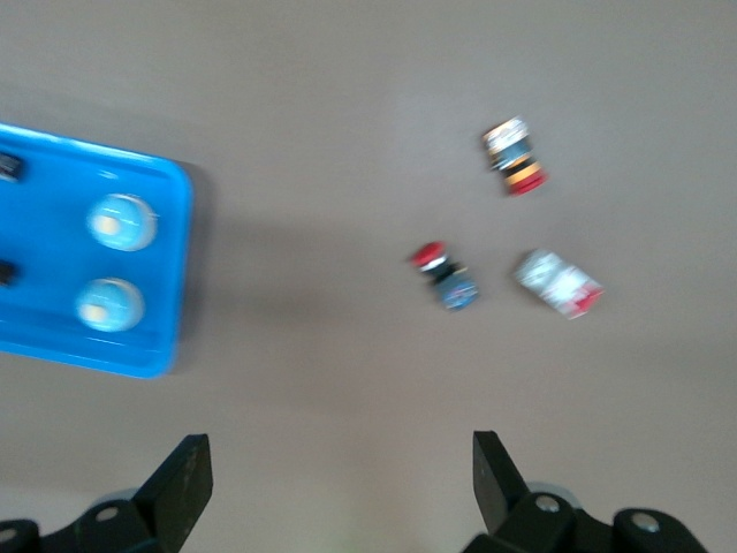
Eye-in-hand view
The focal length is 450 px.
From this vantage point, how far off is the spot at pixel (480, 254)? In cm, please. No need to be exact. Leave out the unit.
52
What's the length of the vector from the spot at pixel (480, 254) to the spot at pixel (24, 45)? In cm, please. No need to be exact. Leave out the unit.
56
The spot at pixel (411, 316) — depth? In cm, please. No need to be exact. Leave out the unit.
54
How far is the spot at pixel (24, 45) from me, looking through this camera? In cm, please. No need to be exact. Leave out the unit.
48
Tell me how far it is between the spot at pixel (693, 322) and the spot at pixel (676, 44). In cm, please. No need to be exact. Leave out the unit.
32
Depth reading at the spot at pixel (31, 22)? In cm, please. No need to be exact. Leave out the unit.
48
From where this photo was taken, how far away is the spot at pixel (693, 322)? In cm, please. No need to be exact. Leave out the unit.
54
